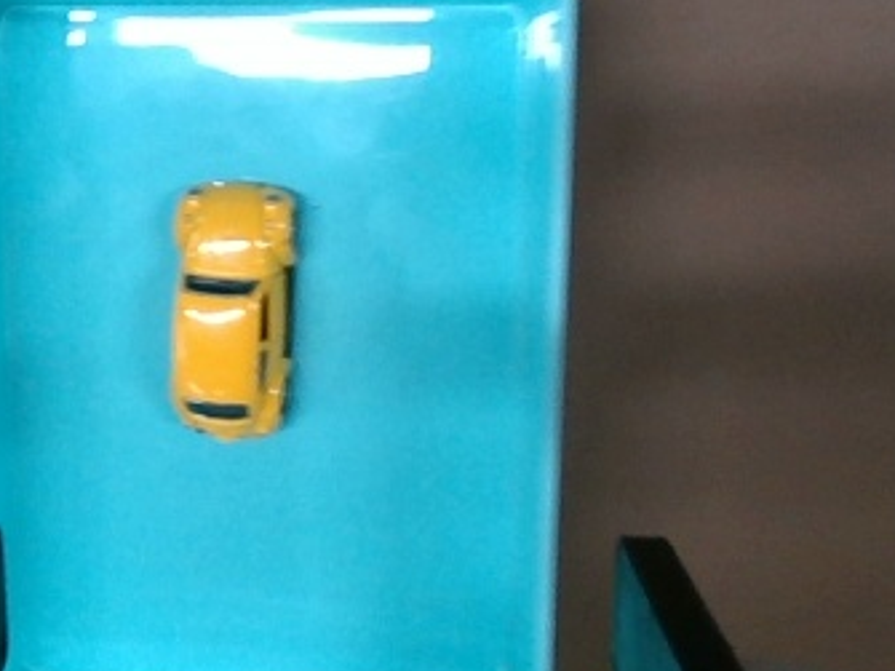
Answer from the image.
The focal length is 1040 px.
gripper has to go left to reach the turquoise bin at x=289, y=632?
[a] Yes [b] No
a
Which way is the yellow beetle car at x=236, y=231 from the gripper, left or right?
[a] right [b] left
b
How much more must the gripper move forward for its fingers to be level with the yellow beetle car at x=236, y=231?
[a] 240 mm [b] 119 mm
a
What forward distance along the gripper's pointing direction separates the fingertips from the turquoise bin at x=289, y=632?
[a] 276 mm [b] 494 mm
a
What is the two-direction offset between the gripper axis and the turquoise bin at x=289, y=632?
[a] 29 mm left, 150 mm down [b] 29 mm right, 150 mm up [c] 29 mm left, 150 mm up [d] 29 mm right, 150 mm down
a
